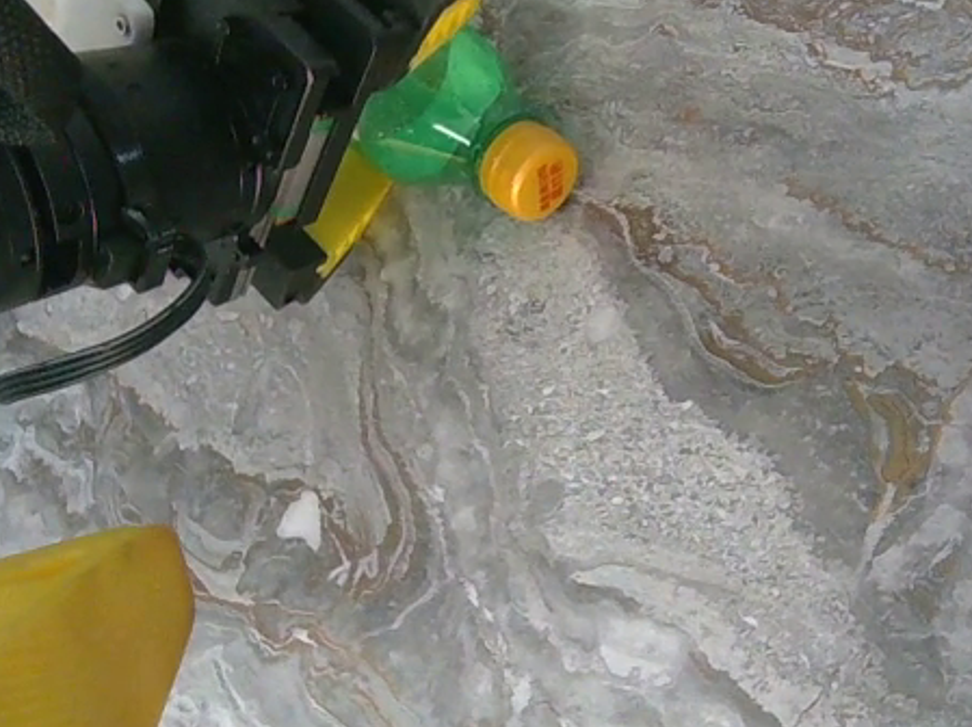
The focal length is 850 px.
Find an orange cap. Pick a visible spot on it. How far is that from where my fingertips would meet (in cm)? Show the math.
Where the fingertips would meet: at (607, 563), depth: about 9.3 cm
Orange cap: at (531, 167), depth: about 26.1 cm
Ahead = object depth - fingertip depth = 26.1 - 9.3 = 16.8 cm
Right of the fingertips: about -2.2 cm
Down from the fingertips: about -5.9 cm
Straight-line distance = sqrt(ahead^2 + right^2 + down^2) = sqrt(16.8^2 + (-2.2)^2 + (-5.9)^2) = 17.9 cm
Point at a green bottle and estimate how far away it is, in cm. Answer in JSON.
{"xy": [453, 124], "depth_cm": 28.5}
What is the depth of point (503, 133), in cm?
26.6
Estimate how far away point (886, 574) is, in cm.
19.6
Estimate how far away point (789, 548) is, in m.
0.21
